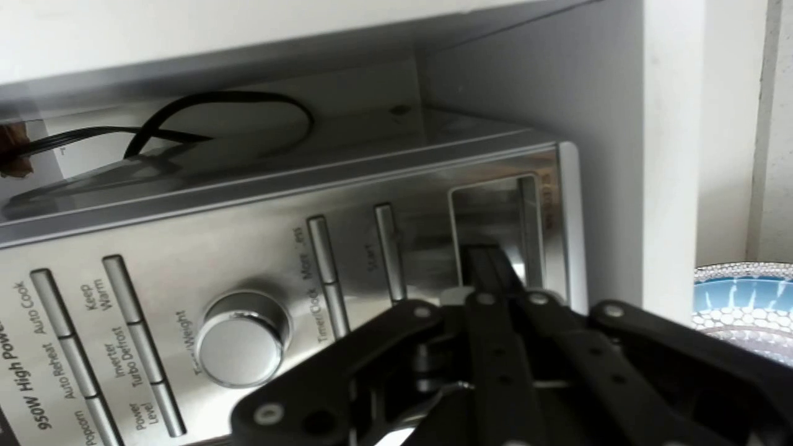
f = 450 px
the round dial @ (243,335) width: 0.024 metres.
